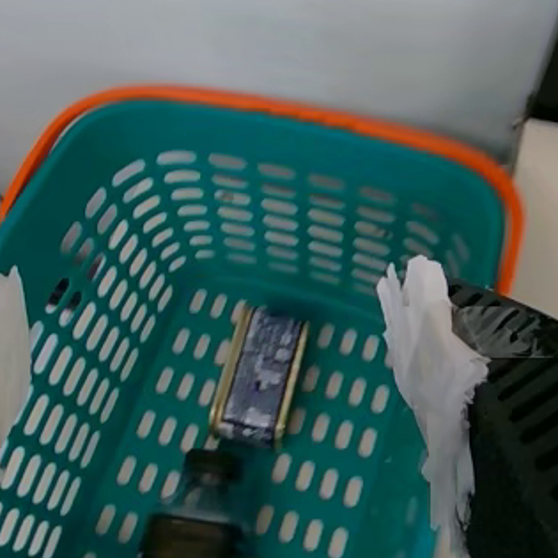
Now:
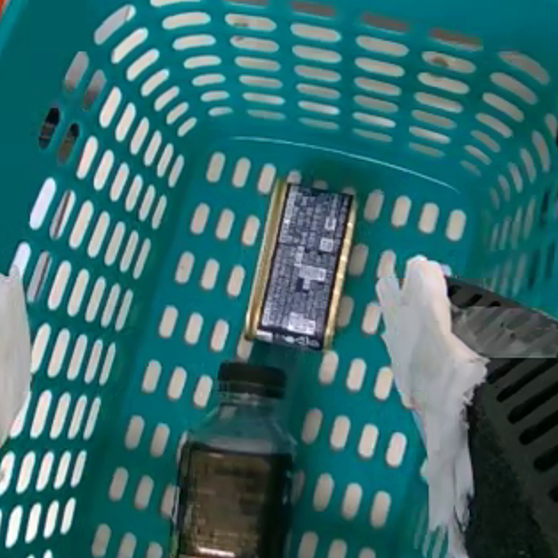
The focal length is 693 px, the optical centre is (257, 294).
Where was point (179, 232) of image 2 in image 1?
[163, 350]
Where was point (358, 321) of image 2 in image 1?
[309, 428]
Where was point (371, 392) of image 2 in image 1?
[316, 492]
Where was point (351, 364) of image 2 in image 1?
[301, 465]
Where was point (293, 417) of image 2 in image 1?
[247, 509]
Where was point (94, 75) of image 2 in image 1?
[109, 207]
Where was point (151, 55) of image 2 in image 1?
[153, 201]
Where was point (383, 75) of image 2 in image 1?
[330, 224]
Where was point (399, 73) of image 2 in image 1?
[341, 222]
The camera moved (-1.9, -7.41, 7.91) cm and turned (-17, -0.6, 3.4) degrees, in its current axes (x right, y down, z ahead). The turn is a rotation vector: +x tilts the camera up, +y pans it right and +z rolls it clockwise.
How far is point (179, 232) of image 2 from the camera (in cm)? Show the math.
Same point in image 1: (163, 350)
Lens distortion: small
With the camera's turn undone = (163, 350) rotated by (17, 0.6, -3.4) degrees = (166, 148)
Shift in y = 148 - 232 = -84 px
Pixels from centre = 148 - 294 = -146 px
Depth = (focal length * move down - pixels from centre * move ahead) / shift = (693 * (-7.41) - (-146) * 7.91) / (-84) = (-5135.13 - (-1154.86)) / (-84) = -3980.27 / (-84) = 47.4 cm
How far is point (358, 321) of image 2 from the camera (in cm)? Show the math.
Same point in image 1: (309, 428)
Lens distortion: small
With the camera's turn undone = (309, 428) rotated by (17, 0.6, -3.4) degrees = (317, 217)
Shift in y = 217 - 321 = -104 px
Pixels from centre = 217 - 294 = -77 px
Depth = (focal length * move down - pixels from centre * move ahead) / shift = (693 * (-7.41) - (-77) * 7.91) / (-104) = (-5135.13 - (-609.07)) / (-104) = -4526.06 / (-104) = 43.5 cm
